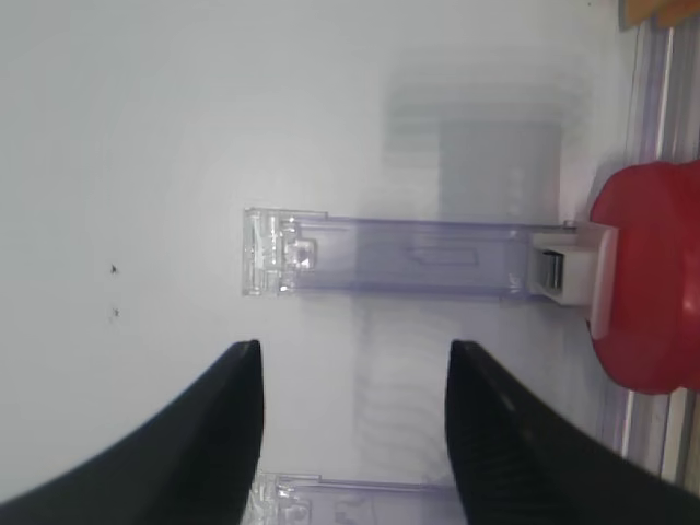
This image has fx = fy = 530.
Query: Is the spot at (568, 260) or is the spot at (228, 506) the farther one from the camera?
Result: The spot at (568, 260)
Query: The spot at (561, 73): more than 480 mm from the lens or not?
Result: No
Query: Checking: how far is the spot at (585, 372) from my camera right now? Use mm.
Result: Approximately 246 mm
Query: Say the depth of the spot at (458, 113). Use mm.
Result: Approximately 233 mm
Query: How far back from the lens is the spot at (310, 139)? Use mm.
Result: Approximately 238 mm
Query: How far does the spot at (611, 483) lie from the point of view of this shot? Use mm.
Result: Approximately 66 mm
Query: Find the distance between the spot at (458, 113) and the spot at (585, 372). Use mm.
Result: Approximately 131 mm
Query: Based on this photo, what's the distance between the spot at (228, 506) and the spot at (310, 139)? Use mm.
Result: Approximately 171 mm
